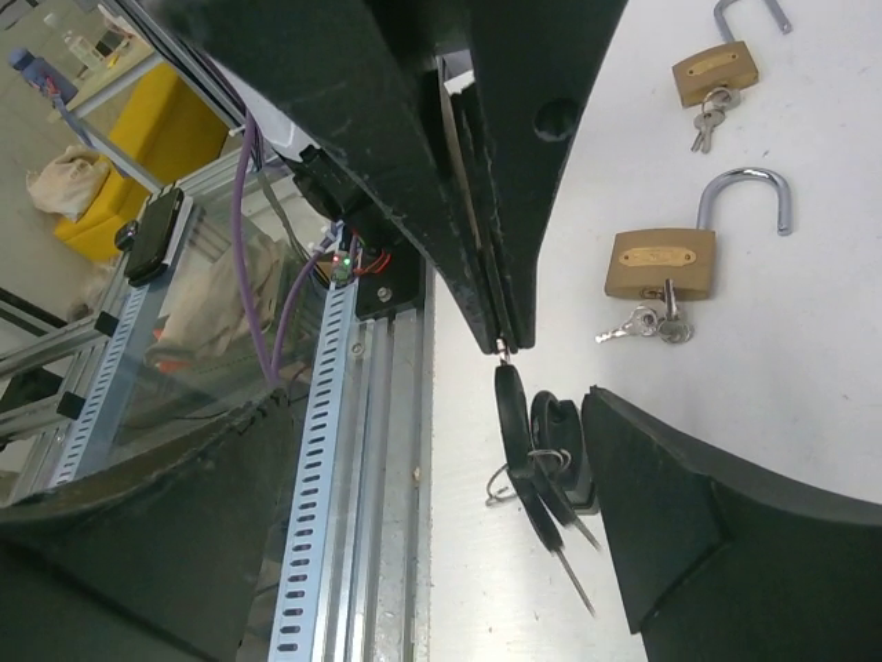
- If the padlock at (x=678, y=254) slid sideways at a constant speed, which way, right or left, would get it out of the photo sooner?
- right
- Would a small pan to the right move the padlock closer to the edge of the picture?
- no
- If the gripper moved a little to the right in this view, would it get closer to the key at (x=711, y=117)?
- yes
